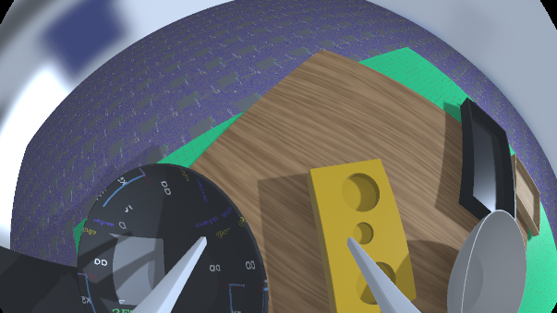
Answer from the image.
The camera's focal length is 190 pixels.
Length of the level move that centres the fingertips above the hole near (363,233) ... 7 centimetres
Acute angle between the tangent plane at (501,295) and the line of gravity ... 38 degrees
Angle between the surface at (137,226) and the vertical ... 47 degrees
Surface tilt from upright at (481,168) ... 90 degrees
